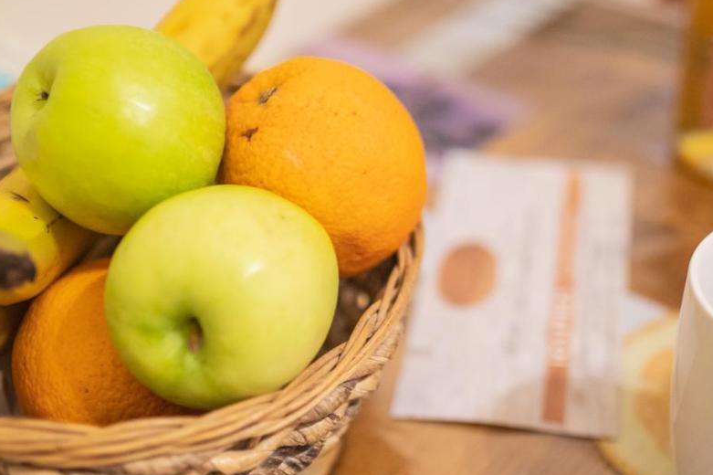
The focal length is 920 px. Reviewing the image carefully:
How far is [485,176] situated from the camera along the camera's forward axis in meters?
0.72

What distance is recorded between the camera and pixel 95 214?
423mm

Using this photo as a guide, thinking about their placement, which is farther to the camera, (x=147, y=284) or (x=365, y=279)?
(x=365, y=279)

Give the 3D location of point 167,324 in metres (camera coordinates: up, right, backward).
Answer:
(-0.04, -0.08, -0.38)

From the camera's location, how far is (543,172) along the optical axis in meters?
0.72

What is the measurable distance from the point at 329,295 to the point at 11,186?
175 millimetres

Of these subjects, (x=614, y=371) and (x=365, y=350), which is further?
(x=614, y=371)

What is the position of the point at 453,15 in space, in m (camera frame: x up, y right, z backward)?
(0.22, 0.10, -0.93)

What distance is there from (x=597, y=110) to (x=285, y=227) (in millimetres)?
480

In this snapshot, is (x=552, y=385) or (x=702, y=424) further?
(x=552, y=385)

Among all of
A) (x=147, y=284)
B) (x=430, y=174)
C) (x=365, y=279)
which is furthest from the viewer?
(x=430, y=174)

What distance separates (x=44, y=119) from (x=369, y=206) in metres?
0.15

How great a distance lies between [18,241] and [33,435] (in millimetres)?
96

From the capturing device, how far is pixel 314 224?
16.1 inches

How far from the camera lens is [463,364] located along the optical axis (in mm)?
560

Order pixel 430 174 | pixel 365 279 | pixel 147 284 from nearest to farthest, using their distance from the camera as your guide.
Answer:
1. pixel 147 284
2. pixel 365 279
3. pixel 430 174

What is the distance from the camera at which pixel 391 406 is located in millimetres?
533

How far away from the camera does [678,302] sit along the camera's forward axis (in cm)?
60

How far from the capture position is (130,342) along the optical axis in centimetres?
38

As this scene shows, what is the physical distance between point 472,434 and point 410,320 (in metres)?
0.11

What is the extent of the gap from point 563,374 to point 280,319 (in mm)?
236

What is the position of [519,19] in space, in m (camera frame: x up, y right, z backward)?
(0.22, 0.16, -0.92)

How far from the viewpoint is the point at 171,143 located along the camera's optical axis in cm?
41
